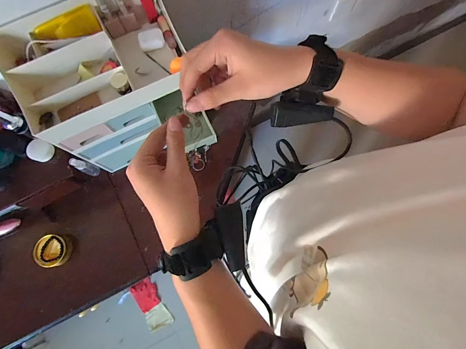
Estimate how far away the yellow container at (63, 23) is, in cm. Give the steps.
Endpoints: (32, 39), (94, 11)
True size ≈ 13.2 cm
Size in the image = √((94 − 32)² + (39 − 11)²) = 68 px
Focal length ≈ 260 px
Depth = focal length × true size / size in the image = 260 × 13.2 / 68 = 50.5 cm
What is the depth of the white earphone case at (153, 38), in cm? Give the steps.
Endpoints: (138, 42), (163, 36)
True size ≈ 5.3 cm
Size in the image = √((163 − 138)² + (42 − 36)²) = 26 px
Depth = focal length × true size / size in the image = 260 × 5.3 / 26 = 53.0 cm
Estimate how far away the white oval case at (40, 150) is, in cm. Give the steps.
Endpoints: (27, 146), (53, 156)
True size ≈ 7.3 cm
Size in the image = √((53 − 27)² + (156 − 146)²) = 28 px
Depth = focal length × true size / size in the image = 260 × 7.3 / 28 = 67.8 cm
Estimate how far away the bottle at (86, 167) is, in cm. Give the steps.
Endpoints: (69, 160), (99, 173)
True size ≈ 9.3 cm
Size in the image = √((99 − 69)² + (173 − 160)²) = 33 px
Depth = focal length × true size / size in the image = 260 × 9.3 / 33 = 73.3 cm
